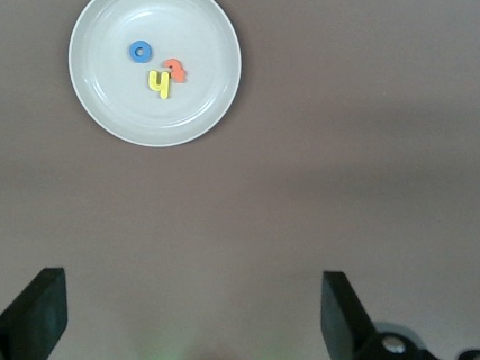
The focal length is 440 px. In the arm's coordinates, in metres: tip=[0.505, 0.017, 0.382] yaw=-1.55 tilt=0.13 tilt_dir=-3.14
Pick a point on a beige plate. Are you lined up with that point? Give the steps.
Beige plate: pixel (111, 104)
Spot straight below the gripper: (214, 95)
Error right in the image ≈ -0.126 m
Error up in the image ≈ -0.009 m
Image right, in the arm's axes = (cos(yaw), sin(yaw)) = (cos(-1.55), sin(-1.55)) = (0.021, -1.000)
Image up, in the arm's axes = (-sin(yaw), cos(yaw)) = (1.000, 0.021)
Move = error right * image right + error up * image up = -0.126 * (0.021, -1.000) + (-0.009) * (1.000, 0.021) = (-0.012, 0.126) m
New position = tip + move = (0.505, 0.017) + (-0.012, 0.126) = (0.493, 0.143) m
Length of the move = sqrt((-0.012)^2 + 0.126^2) = 0.127 m
Lined up (within 0.02 m)? 0.127 >= 0.02, so no
